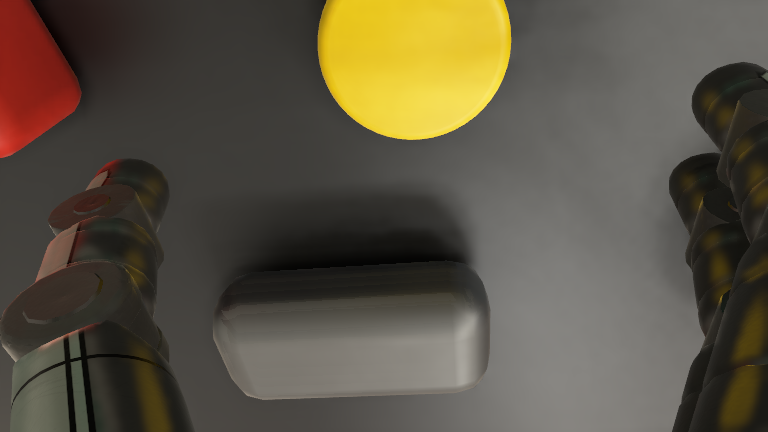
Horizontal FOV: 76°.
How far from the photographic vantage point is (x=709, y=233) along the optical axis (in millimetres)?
101

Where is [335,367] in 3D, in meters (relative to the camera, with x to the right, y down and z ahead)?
(-0.022, 0.068, 0.221)

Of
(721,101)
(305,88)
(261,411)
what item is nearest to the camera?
(721,101)

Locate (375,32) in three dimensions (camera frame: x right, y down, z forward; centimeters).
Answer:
(-0.3, -5.5, 14.6)

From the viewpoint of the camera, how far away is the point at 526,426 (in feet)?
1.042

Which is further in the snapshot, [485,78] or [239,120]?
[239,120]

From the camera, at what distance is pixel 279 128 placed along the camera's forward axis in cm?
20.4

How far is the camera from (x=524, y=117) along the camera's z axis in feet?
0.646

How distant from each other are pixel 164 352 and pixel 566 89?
0.166 m

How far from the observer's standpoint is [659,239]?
0.750ft

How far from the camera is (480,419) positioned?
315 mm

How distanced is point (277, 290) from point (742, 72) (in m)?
0.183

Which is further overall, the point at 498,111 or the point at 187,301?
the point at 187,301

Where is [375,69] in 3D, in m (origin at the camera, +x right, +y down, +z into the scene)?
(-0.003, -0.046, 0.153)

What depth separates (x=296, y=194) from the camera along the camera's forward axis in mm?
222

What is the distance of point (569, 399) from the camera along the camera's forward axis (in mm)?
300

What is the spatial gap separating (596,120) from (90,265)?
18.2 cm

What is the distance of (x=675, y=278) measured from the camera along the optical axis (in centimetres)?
24.2

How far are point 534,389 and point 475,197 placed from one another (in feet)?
0.477

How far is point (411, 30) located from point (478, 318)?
122 millimetres

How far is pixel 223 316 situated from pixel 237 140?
0.078 metres

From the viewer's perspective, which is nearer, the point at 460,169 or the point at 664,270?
the point at 460,169

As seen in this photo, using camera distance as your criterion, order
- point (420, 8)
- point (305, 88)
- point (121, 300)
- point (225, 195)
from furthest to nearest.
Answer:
point (225, 195) → point (305, 88) → point (420, 8) → point (121, 300)
